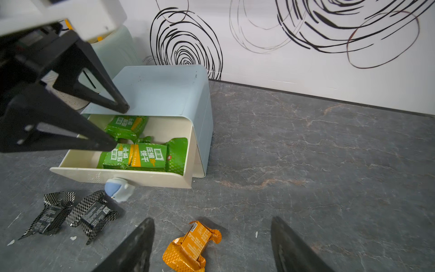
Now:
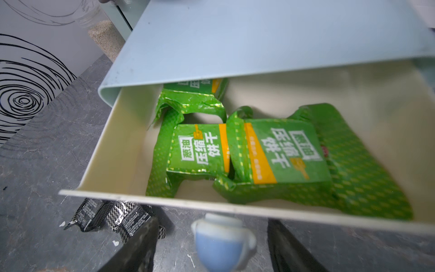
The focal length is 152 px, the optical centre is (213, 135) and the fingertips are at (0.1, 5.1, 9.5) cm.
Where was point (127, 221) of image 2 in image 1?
[87, 214]
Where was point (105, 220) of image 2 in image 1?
[62, 225]
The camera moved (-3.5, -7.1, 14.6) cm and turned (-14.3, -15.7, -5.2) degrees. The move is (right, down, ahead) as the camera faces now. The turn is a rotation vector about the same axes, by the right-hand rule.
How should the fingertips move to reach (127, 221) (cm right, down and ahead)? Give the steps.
In image 1: (87, 214)
Lens distortion: small
With the camera's turn undone = (87, 214) rotated by (14.3, 15.7, 5.2) degrees = (148, 155)
Shift in y = 155 - 221 = -66 px
Pixels from centre = 155 - 135 = 20 px
Depth = (focal length * move down - pixels from centre * move ahead) / shift = (152 * (-7.1) - 20 * 14.6) / (-66) = (-1079.2 - 292) / (-66) = -1371.2 / (-66) = 20.8 cm
Right of the camera ≈ -11.6 cm
Down from the camera ≈ 10.9 cm
Offset = (right, down, depth) - fingertips = (-11.6, 10.9, 20.8) - (0.1, 5.1, 9.5) = (-11.7, 5.8, 11.3) cm
Is that point where the fingertips would close? no
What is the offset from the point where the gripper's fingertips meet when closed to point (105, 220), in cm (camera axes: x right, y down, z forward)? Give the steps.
In image 1: (62, 225)
Lens distortion: small
With the camera's turn undone = (62, 225) rotated by (14.3, 15.7, 5.2) degrees = (133, 160)
Shift in y = 160 - 220 = -60 px
Pixels from centre = 160 - 135 = 25 px
Depth = (focal length * move down - pixels from centre * move ahead) / shift = (152 * (-7.1) - 25 * 14.6) / (-60) = (-1079.2 - 365) / (-60) = -1444.2 / (-60) = 24.1 cm
Right of the camera ≈ -17.1 cm
Down from the camera ≈ 12.7 cm
Offset = (right, down, depth) - fingertips = (-17.1, 12.7, 24.1) - (0.1, 5.1, 9.5) = (-17.2, 7.6, 14.6) cm
Is that point where the fingertips would close? no
